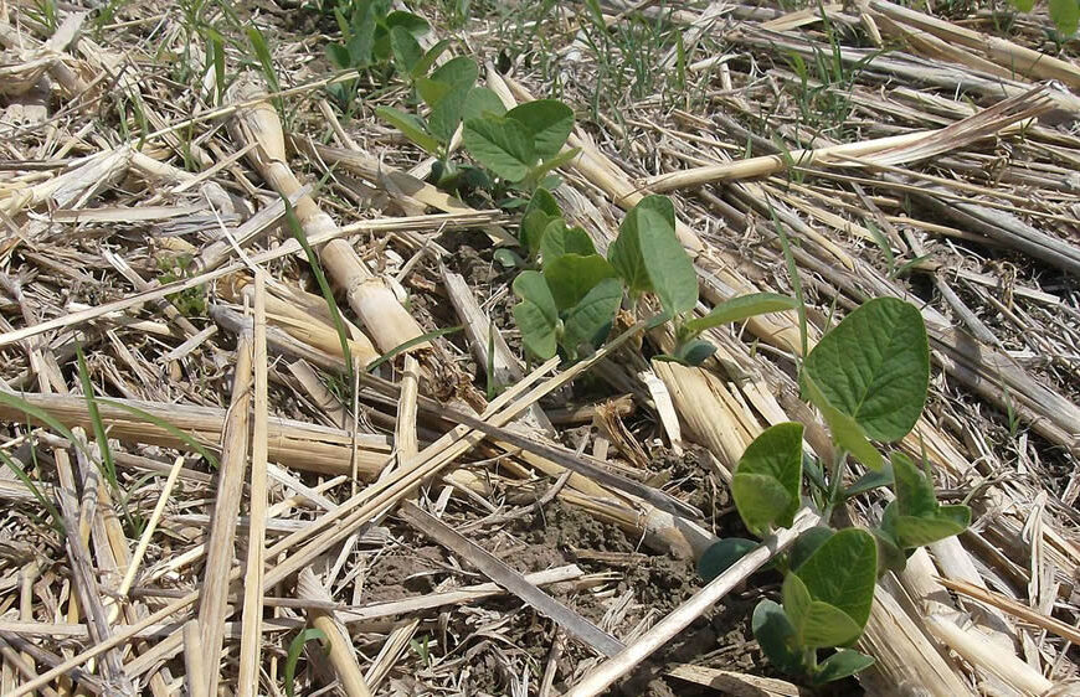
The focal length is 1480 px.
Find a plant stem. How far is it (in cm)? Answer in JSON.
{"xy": [836, 483], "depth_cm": 49.3}
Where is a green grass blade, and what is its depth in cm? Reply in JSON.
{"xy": [169, 428], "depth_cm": 49.5}
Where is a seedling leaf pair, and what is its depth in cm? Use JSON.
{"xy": [654, 256], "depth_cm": 52.9}
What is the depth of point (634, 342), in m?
0.559
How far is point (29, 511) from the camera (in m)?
0.491
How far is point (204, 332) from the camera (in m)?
0.550
